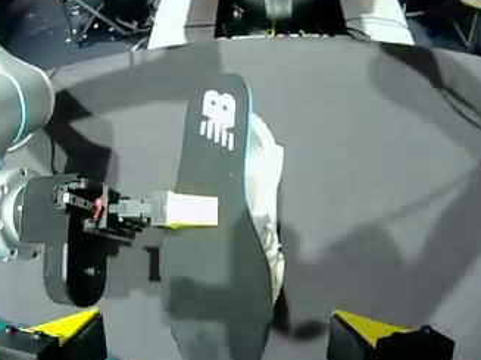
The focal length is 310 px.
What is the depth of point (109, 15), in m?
1.54
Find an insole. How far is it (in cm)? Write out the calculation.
Pixel: (214, 268)
Edges: (167, 236), (253, 226)
Size in pixels = sqrt((253 - 167)^2 + (236 - 226)^2) = 87 px
Actual size: about 7.1 cm
Distance = focal length * actual size / size in pixels = 310 * 7.1 / 87 = 25.3 cm
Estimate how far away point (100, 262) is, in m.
0.26
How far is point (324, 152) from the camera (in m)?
0.48
